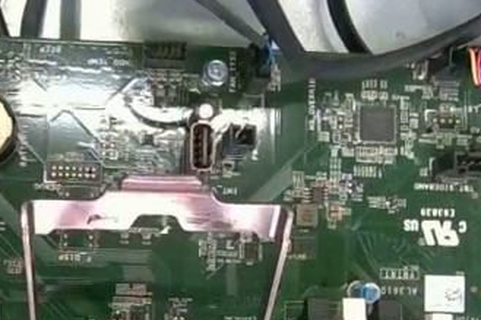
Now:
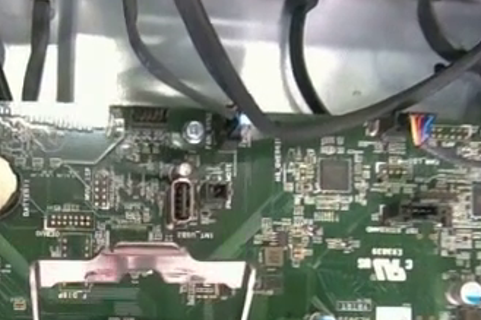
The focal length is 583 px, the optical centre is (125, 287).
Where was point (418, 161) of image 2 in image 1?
[474, 109]
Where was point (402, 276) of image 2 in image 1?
[455, 241]
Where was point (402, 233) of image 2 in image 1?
[455, 190]
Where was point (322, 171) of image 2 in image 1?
[363, 119]
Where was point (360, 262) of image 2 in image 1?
[406, 224]
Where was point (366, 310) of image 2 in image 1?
[413, 279]
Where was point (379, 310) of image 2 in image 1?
[428, 279]
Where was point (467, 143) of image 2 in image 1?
out of view
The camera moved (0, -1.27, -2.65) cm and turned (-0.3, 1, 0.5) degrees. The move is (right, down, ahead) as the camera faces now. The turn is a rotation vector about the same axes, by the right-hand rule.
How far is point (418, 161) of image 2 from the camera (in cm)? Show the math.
In image 1: (474, 109)
Lens distortion: too large to triangulate
Depth ≈ 21.1 cm
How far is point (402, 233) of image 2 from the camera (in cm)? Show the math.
In image 1: (455, 190)
Lens distortion: small
Without the rotation = (455, 190) rotated by (0.3, -1, -0.5) degrees = (441, 185)
Disparity in y = 185 − 233 = -48 px
Pixels from centre = 185 − 287 = -102 px
Depth = (focal length × move down − pixels from centre × move ahead) ÷ disparity = (583 × (-1.27) − (-102) × (-2.65)) ÷ (-48) = (-740.41 − 270.3) ÷ (-48) = -1010.71 ÷ (-48) = 21.1 cm
